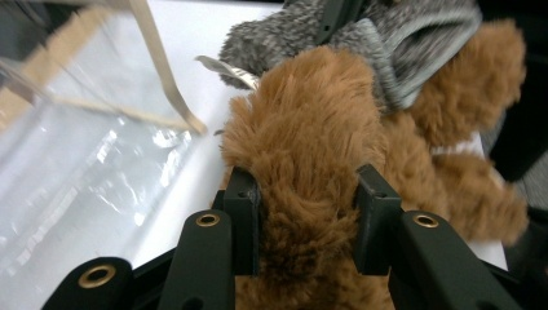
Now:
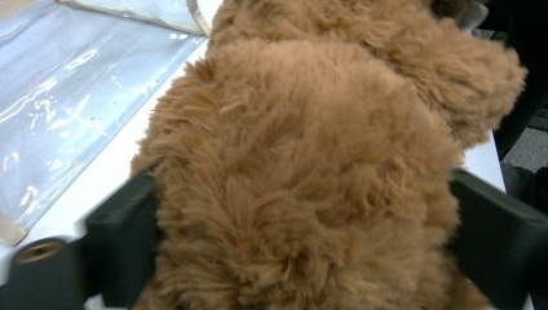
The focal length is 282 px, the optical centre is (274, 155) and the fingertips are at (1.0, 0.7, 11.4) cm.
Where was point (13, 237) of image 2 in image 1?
out of view
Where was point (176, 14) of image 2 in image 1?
[164, 114]
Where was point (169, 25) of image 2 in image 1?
[161, 123]
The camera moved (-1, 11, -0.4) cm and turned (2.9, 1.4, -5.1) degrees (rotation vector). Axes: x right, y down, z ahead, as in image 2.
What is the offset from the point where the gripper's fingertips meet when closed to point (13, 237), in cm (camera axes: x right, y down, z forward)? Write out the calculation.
Match in image 1: out of view, so can't triangulate
Depth ≈ 16.9 cm
Right of the camera ≈ -15.8 cm
Down from the camera ≈ 5.0 cm
From the fingertips = (right, down, depth) - fingertips = (-15.8, 5.0, 16.9) - (1.0, 0.7, 11.4) = (-16.8, 4.3, 5.5) cm
Is that point where the fingertips would close? no
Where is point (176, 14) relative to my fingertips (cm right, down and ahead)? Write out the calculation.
Match in image 1: (164, 114)
Lens distortion: small
Without the rotation = (164, 114) rotated by (-2.9, -1.4, 5.1) degrees = (160, 118)
Shift in y = 118 - 14 = 104 px
Pixels from centre = 118 - 155 = -37 px
Depth = (focal length * move down - pixels from centre * move ahead) / shift = (282 * 11 - (-37) * (-0.4)) / 104 = (3102 - 14.8) / 104 = 3087.2 / 104 = 29.7 cm
Right of the camera ≈ -10.4 cm
Down from the camera ≈ -15.0 cm
From the fingertips = (right, down, depth) - fingertips = (-10.4, -15.0, 29.7) - (1.0, 0.7, 11.4) = (-11.4, -15.7, 18.3) cm
Is that point where the fingertips would close? no
